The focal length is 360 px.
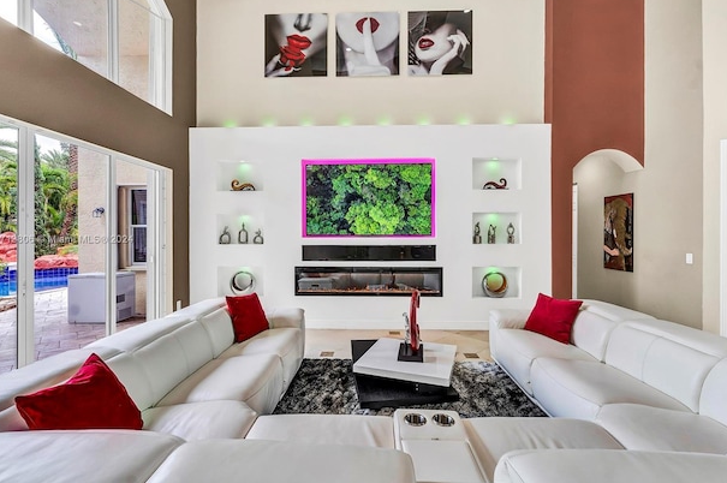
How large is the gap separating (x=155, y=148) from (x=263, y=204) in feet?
4.72

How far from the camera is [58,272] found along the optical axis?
10.1 feet

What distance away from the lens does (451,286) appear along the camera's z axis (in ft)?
16.0

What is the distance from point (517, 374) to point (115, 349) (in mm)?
2703

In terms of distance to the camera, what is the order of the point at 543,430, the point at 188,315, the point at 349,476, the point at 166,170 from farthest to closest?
the point at 166,170 → the point at 188,315 → the point at 543,430 → the point at 349,476

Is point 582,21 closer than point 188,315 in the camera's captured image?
No

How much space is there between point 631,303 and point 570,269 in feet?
3.67

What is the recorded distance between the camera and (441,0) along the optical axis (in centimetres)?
510

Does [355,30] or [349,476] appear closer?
[349,476]

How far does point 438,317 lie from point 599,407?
3.03 meters

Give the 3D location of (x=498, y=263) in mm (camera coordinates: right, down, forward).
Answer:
(1822, 301, 4846)

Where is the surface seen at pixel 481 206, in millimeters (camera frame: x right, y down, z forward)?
(1597, -481, 4852)

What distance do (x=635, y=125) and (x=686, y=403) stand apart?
426 centimetres

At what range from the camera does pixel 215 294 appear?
5.01 metres

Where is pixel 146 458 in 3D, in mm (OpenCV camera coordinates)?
(-561, 559, 925)

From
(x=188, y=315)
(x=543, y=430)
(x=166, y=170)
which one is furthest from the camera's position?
(x=166, y=170)

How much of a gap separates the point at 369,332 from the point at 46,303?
332 centimetres

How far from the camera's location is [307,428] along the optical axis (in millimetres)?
1635

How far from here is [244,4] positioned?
5.23m

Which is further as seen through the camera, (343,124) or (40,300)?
(343,124)

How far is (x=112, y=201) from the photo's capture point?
12.2 feet

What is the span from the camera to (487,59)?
512 centimetres

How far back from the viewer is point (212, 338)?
2662 mm
